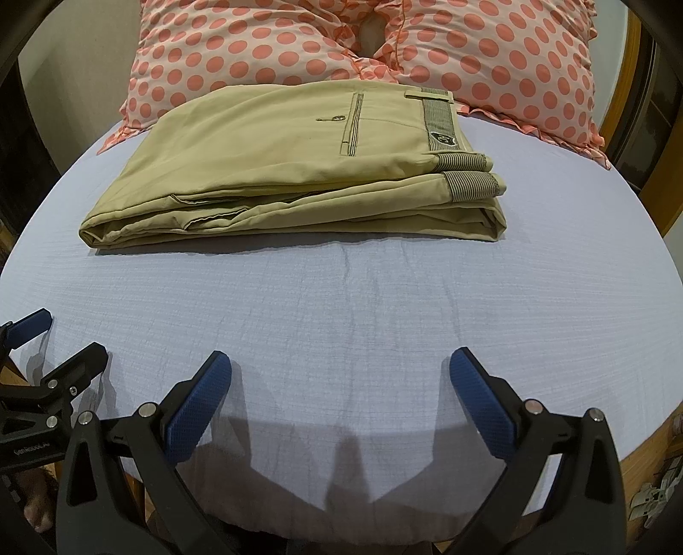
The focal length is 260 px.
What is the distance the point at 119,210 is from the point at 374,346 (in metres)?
0.187

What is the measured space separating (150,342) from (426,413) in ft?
0.481

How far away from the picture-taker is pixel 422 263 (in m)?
0.142

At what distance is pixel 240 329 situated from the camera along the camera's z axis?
121mm

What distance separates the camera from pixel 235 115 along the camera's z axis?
213 mm

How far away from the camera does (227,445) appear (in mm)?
91

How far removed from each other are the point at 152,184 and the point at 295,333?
153 millimetres

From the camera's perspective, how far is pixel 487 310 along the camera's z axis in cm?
12.6

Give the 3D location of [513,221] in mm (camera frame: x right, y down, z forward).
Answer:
(129, -43, 164)

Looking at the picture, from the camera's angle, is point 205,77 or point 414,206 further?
point 205,77

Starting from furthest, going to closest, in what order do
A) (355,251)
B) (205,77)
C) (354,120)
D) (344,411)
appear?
1. (205,77)
2. (354,120)
3. (355,251)
4. (344,411)

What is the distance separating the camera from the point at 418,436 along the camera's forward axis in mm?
94

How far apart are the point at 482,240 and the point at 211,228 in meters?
0.167

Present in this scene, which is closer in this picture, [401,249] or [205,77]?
[401,249]

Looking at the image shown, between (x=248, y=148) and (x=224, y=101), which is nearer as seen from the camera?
(x=248, y=148)

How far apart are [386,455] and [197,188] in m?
0.165

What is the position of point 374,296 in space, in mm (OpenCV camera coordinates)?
(17, 9, 131)

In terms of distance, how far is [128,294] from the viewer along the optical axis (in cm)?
13.1

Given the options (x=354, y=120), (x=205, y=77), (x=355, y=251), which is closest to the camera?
(x=355, y=251)

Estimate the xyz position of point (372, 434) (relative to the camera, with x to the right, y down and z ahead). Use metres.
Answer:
(0.013, 0.065, 0.095)

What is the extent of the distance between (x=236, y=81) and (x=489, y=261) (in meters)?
0.387

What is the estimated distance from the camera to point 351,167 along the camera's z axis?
13.2cm

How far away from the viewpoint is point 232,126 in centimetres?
20.5
